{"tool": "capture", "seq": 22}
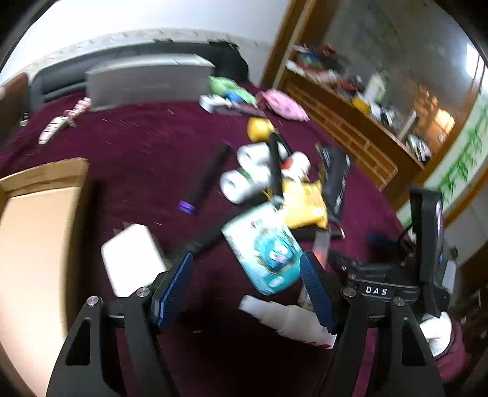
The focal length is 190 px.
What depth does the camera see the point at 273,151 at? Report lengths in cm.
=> ~24.9 cm
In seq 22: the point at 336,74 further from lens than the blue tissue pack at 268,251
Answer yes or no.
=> yes
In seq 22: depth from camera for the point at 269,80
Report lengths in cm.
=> ~138.1 cm
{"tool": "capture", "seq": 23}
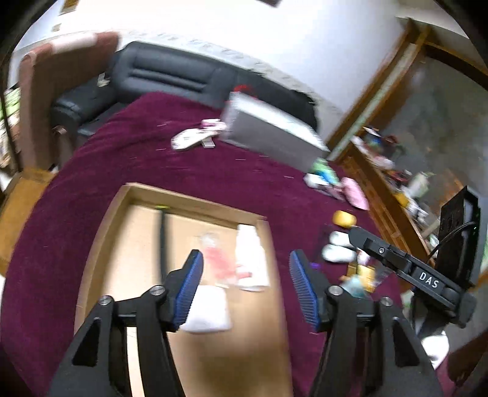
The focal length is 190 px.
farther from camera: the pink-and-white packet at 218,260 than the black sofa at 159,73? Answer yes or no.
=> no
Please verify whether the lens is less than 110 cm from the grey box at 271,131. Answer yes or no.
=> yes
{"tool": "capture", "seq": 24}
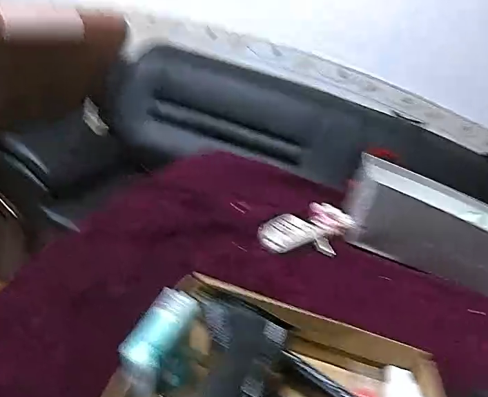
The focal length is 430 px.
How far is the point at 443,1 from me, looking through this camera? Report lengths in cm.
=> ~152.5 cm
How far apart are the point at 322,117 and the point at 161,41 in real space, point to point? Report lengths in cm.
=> ~82.9 cm
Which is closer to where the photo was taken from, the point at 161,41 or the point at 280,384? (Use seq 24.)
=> the point at 280,384
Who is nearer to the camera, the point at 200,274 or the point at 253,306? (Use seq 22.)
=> the point at 253,306
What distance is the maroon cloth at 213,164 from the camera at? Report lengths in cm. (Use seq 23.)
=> ~37.7 cm
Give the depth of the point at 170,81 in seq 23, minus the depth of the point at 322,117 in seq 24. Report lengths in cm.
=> -49.2 cm
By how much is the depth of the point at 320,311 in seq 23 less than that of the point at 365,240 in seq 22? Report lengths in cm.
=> 19.0 cm
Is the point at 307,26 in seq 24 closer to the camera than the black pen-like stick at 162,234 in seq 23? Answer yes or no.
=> no
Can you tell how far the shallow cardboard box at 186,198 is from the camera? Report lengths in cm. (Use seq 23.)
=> ~24.1 cm
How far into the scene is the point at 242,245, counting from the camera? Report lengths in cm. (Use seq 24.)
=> ~47.2 cm
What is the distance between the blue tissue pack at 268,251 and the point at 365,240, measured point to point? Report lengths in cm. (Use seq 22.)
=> ~19.1 cm
